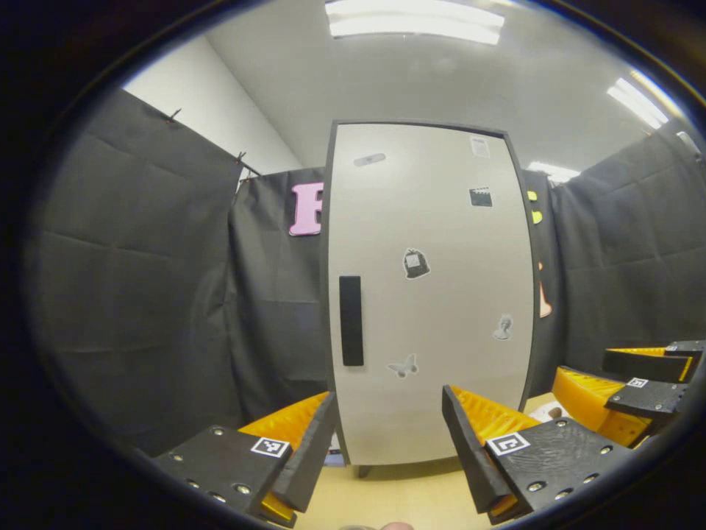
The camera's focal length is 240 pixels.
Question: Is it more than 0.6 m from the camera to the tall pale grey cabinet door at pixel (427,294)?
1. No
2. Yes
Answer: 1. No

Question: i need the depth for the black rectangular handle at pixel (351,320)
1. 0.374 m
2. 0.060 m
3. 0.111 m
4. 0.203 m
Answer: 1. 0.374 m

Question: Is the point at (370,248) less than 0.3 m out from the lens?
1. Yes
2. No
Answer: 2. No

Question: how far away is the point at (341,121) from the camera in this shot
1. 0.655 m
2. 0.958 m
3. 0.448 m
Answer: 3. 0.448 m

Question: Is the point at (305,377) at less than 2.2 m from the camera?
1. No
2. Yes
Answer: 2. Yes

Question: I need to know if the point at (518,219) is closer than 0.2 m to the camera.
1. Yes
2. No
Answer: 2. No

